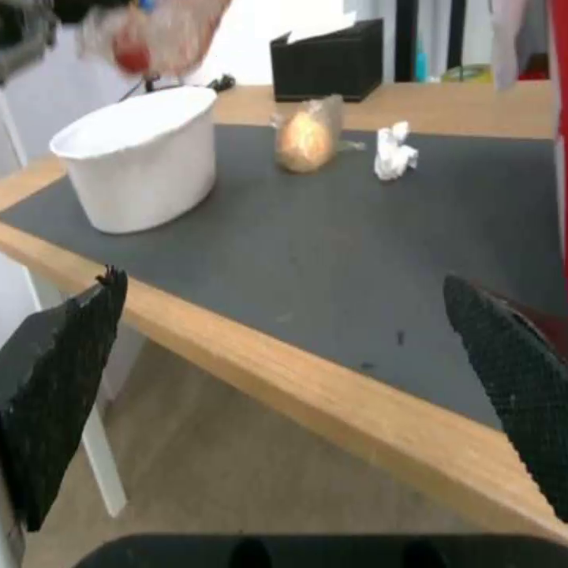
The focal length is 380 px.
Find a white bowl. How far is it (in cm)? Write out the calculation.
Location: (137, 156)
Endpoints: (75, 187), (213, 135)
Apparent span = √((213 − 75)² + (187 − 135)²) = 147 px
True span ≈ 18.6 cm
Depth = focal length × true span ÷ apparent span = 380 × 18.6 ÷ 147 = 48.1 cm
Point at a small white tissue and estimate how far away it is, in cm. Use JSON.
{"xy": [395, 156], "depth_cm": 47.5}
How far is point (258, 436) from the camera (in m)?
1.253
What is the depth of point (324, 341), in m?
0.315
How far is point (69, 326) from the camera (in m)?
0.093
